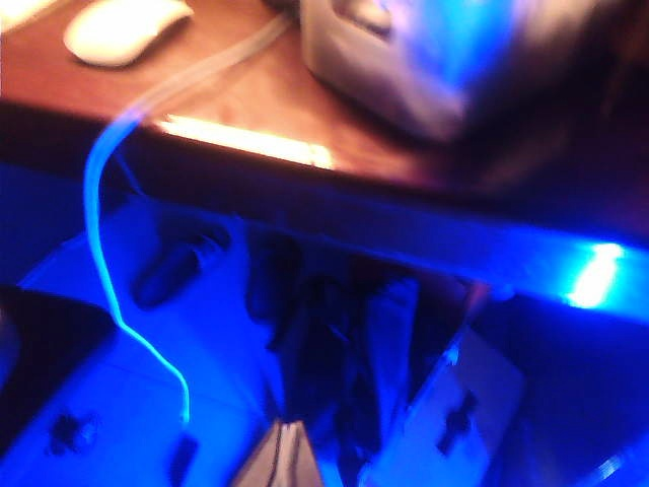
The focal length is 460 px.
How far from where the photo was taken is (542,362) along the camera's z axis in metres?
0.805

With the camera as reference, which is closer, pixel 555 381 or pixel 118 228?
pixel 555 381

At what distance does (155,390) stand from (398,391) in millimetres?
595

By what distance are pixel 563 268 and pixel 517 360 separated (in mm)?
666

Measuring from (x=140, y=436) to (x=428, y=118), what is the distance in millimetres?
936

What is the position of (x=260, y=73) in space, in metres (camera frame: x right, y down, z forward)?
(-0.054, -0.127, 0.342)

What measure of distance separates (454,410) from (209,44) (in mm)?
673

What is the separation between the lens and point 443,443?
74.5 centimetres

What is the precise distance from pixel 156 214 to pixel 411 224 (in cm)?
115.7

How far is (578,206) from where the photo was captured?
25.5 centimetres

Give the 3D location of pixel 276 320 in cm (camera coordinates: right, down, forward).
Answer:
(-13.8, 18.3, 111.4)

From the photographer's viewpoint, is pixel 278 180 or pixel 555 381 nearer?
pixel 278 180

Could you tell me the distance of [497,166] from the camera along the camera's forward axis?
27.5cm

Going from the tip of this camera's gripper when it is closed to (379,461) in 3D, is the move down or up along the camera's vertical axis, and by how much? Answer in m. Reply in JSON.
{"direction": "down", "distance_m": 0.259}

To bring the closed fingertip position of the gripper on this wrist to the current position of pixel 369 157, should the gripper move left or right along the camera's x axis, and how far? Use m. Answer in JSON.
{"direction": "right", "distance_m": 0.031}

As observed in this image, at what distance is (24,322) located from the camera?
1.554 ft

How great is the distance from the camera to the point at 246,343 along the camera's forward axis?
1.079 metres

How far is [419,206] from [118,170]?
215 mm

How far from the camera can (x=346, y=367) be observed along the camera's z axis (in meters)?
0.725

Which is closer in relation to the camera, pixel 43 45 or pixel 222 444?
pixel 43 45

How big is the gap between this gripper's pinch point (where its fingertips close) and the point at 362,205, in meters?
0.193

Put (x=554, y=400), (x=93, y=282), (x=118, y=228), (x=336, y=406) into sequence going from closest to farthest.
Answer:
(x=554, y=400), (x=336, y=406), (x=93, y=282), (x=118, y=228)

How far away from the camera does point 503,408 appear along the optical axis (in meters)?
0.801

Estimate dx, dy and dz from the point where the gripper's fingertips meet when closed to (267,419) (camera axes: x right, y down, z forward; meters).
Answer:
(-0.130, 0.331, 0.879)

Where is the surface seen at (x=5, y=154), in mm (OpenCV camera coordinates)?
(-244, -67, 344)

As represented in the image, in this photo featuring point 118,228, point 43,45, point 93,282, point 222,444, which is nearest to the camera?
point 43,45

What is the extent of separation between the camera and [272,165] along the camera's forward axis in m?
0.280
